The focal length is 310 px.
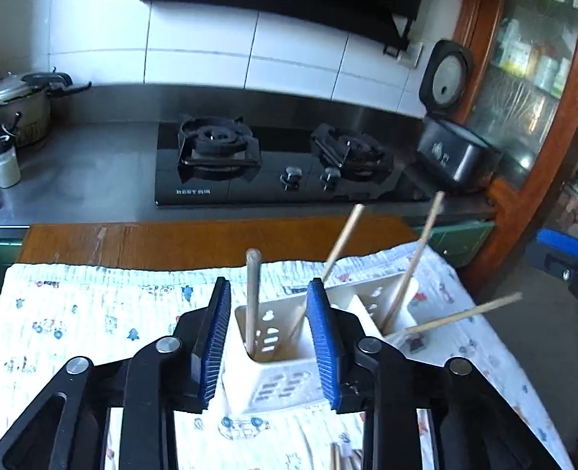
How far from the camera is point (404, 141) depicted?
124.9 cm

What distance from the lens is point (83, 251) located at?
15.95 inches

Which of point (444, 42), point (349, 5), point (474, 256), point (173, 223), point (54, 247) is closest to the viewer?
point (54, 247)

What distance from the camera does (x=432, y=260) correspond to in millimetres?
592

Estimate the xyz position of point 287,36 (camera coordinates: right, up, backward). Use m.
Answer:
(0.002, 0.635, -0.838)

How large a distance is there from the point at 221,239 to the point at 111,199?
0.247 metres

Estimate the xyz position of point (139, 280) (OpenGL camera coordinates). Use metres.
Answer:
(-0.212, -0.069, -0.396)

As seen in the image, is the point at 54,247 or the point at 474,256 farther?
the point at 474,256

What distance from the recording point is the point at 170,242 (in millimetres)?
476

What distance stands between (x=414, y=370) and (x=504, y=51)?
138.1 centimetres

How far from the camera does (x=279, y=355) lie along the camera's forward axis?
0.940 feet

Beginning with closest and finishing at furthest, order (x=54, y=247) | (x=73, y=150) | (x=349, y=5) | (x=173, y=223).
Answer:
(x=54, y=247) → (x=173, y=223) → (x=73, y=150) → (x=349, y=5)

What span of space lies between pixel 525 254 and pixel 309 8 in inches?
51.43

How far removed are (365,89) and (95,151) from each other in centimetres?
96.3

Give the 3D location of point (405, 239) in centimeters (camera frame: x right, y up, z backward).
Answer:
(25.7, -1.3, -64.0)

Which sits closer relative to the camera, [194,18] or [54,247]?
[54,247]

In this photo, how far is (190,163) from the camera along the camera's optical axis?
684mm

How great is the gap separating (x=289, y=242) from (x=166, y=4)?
30.09 inches

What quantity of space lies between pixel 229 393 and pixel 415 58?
4.209 feet

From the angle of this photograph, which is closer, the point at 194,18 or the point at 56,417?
the point at 56,417

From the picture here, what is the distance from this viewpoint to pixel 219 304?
10.3cm

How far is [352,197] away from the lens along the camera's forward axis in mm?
755

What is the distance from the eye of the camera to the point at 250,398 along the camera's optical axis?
26.2 cm
